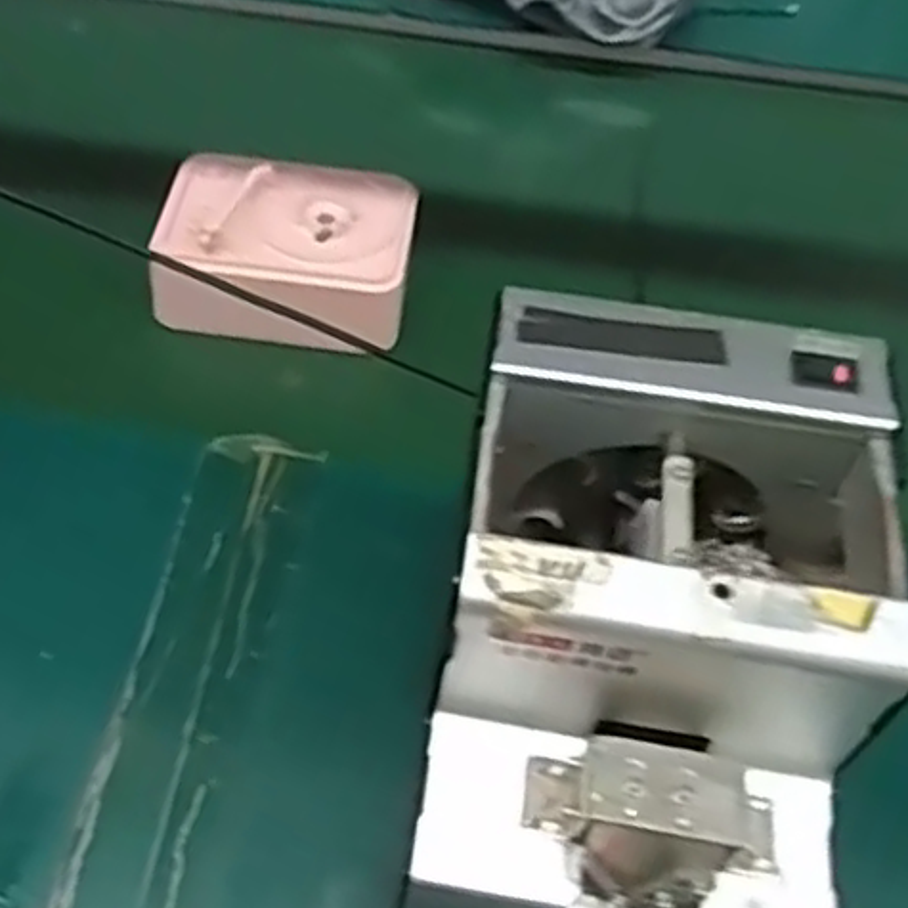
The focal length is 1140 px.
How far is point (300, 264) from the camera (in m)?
0.566
